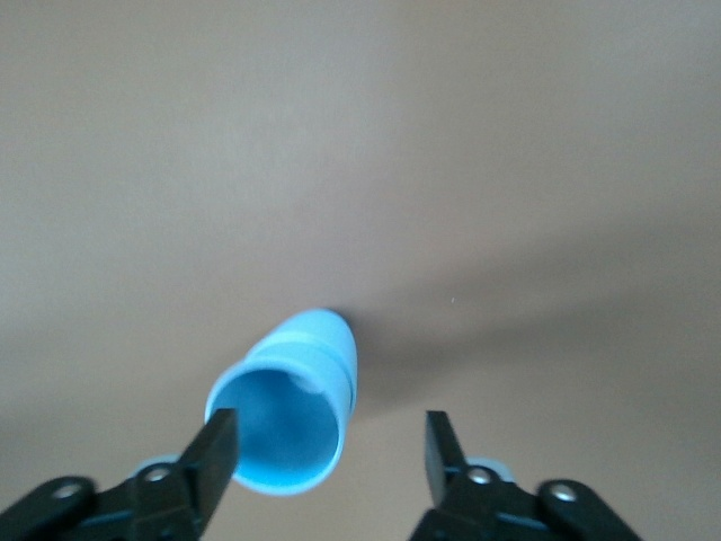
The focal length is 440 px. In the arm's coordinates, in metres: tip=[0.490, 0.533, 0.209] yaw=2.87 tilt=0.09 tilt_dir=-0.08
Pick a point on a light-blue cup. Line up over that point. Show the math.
Light-blue cup: at (301, 369)
Where the gripper would land: (370, 308)
Offset right in the image ~ -0.026 m
Offset up in the image ~ 0.003 m
Image right, in the arm's axes = (cos(yaw), sin(yaw)) = (cos(2.87), sin(2.87)) = (-0.963, 0.268)
Image up, in the arm's axes = (-sin(yaw), cos(yaw)) = (-0.268, -0.963)
Move = offset right * image right + offset up * image up = -0.026 * (-0.963, 0.268) + 0.003 * (-0.268, -0.963) = (0.024, -0.010) m
New position = tip + move = (0.490, 0.533) + (0.024, -0.010) = (0.514, 0.523) m
Length of the move = sqrt(0.024**2 + (-0.010)**2) = 0.026 m
Lined up to begin with (within 0.02 m)? 0.026 >= 0.02, so no
